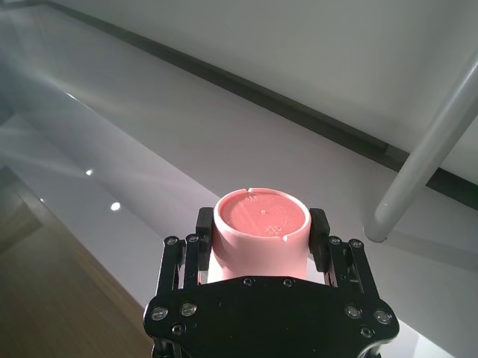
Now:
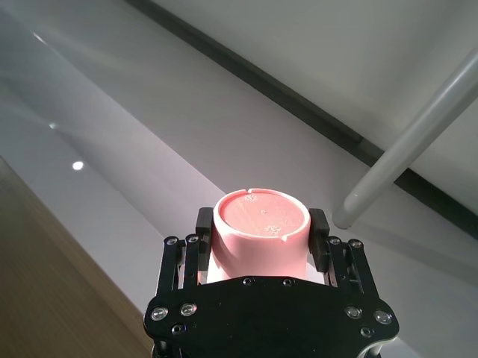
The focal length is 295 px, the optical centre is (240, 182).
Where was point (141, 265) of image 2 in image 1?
hidden
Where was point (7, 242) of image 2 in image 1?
[53, 285]
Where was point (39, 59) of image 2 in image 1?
[71, 112]
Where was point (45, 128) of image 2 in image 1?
[81, 174]
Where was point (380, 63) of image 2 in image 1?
[392, 66]
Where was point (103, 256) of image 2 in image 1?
[141, 292]
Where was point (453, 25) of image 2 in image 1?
[464, 15]
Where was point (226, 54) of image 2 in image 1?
[239, 82]
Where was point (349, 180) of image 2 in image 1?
[379, 190]
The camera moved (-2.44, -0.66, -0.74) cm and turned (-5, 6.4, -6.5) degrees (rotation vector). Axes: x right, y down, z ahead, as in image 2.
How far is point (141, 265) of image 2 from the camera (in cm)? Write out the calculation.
Same point in image 1: hidden, so can't triangulate
Depth ≈ 107.2 cm
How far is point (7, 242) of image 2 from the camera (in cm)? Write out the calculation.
Same point in image 1: (53, 285)
Lens distortion: small
Without the rotation = (53, 285) rotated by (5, -6.4, 6.5) degrees = (-1, 239)
Parallax in x = -1 - 7 = -8 px, too small to triangulate
Depth ≈ 110.7 cm
